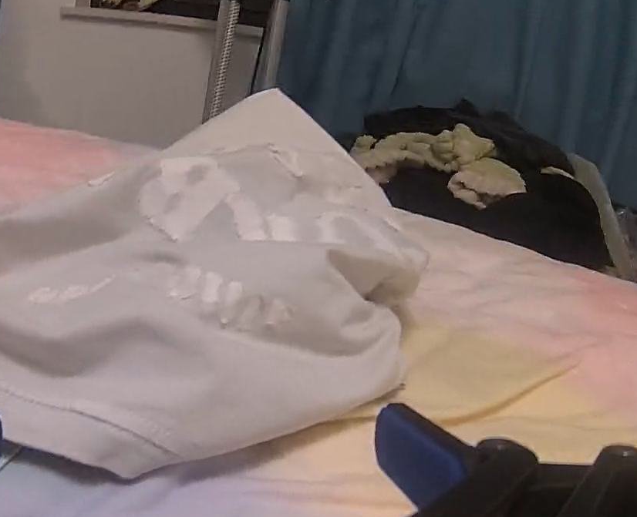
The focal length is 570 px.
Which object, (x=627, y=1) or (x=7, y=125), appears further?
(x=627, y=1)

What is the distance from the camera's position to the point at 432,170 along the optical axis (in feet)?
4.23

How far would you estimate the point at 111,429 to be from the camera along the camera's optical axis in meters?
0.20

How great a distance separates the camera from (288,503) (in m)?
0.21

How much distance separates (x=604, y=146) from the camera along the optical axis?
1519 millimetres

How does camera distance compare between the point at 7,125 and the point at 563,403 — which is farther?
the point at 7,125

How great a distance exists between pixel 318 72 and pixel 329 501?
145.7 cm

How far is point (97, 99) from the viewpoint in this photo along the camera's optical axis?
169.4cm

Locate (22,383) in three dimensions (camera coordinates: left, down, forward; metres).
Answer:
(0.119, 0.052, 0.208)

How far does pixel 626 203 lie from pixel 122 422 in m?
1.73

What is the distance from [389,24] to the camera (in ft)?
5.00

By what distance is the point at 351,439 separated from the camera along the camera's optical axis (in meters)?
0.26

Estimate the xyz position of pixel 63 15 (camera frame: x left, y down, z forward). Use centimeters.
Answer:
(79.4, -81.2, 162.7)

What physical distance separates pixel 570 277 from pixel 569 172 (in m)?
0.84

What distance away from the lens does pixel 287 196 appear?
13.85 inches

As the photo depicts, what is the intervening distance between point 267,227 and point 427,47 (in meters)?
1.39

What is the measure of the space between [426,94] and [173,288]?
4.800 ft

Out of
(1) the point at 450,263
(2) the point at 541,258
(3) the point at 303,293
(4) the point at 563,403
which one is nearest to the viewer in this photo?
(3) the point at 303,293

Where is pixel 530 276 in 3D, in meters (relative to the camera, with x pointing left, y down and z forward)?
(-0.219, 0.017, 0.563)

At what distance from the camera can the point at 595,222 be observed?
118.8cm

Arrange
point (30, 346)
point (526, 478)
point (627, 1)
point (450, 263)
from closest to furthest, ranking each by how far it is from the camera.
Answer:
point (526, 478), point (30, 346), point (450, 263), point (627, 1)

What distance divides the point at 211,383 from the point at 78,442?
0.06 metres
